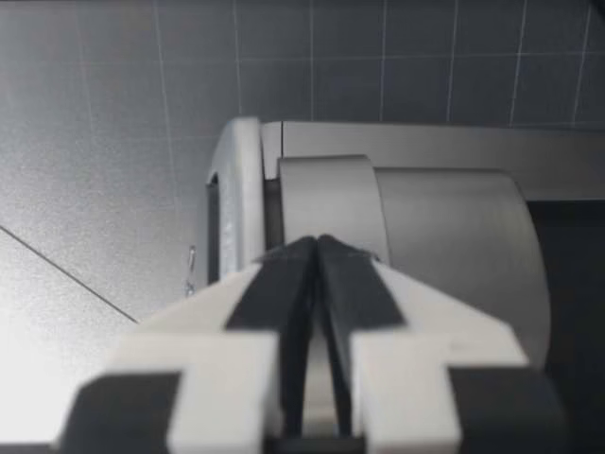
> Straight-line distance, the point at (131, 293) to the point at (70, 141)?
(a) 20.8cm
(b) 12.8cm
b
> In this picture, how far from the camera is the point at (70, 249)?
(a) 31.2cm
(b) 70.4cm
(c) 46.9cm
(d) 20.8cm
c
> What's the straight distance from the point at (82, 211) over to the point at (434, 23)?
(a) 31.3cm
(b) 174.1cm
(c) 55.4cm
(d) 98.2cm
a
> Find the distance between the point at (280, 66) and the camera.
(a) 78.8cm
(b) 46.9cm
b
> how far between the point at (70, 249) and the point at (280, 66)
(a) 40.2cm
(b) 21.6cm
b
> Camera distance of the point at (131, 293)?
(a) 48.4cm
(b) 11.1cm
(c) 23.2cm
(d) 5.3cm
a
